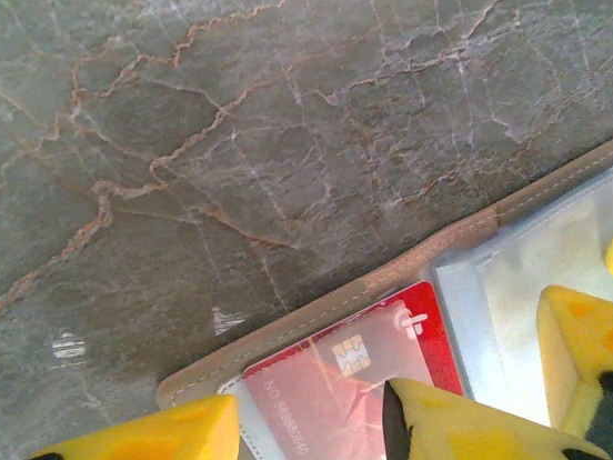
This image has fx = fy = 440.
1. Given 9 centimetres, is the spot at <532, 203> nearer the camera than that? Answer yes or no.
no
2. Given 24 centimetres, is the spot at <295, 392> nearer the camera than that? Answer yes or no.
yes
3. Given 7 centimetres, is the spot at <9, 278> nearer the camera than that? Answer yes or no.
no
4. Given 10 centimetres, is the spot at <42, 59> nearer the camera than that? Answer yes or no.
yes
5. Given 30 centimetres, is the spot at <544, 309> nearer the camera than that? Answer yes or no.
yes
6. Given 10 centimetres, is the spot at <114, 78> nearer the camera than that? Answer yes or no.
yes
